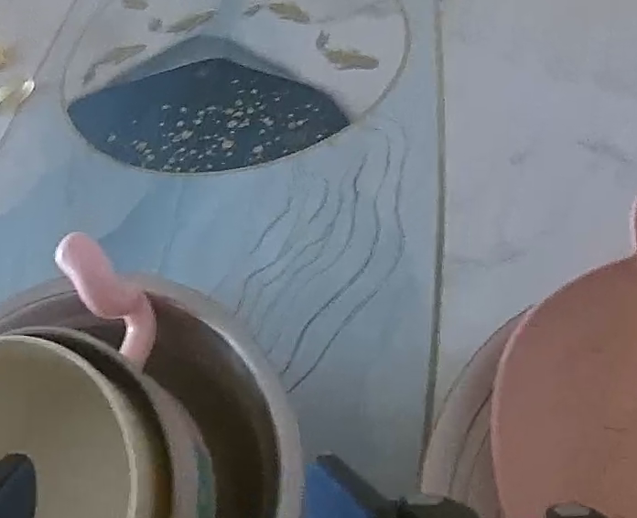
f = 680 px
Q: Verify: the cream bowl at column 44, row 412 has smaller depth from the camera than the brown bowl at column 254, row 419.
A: yes
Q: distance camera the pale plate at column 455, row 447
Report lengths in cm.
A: About 26.1 centimeters from the camera.
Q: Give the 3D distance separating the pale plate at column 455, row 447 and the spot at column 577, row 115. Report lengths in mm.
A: Roughly 231 millimeters.
